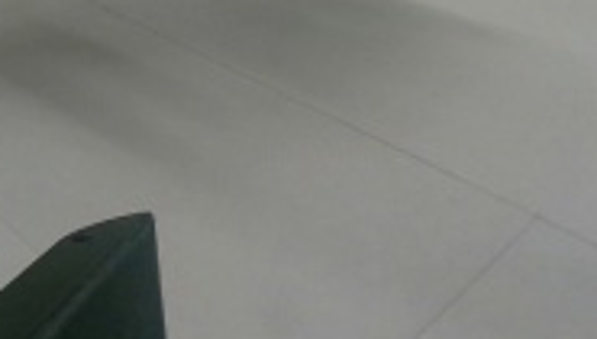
1. Work out whether the spot at pixel 388,92 or the spot at pixel 1,305 is the more distant one.
The spot at pixel 388,92.
2. Which lies at a shorter distance from the camera: the spot at pixel 495,101 or the spot at pixel 417,30?
The spot at pixel 495,101.
3. what depth is the spot at pixel 298,282 at
0.177 metres.
4. the depth at the spot at pixel 443,72?
0.239 metres.
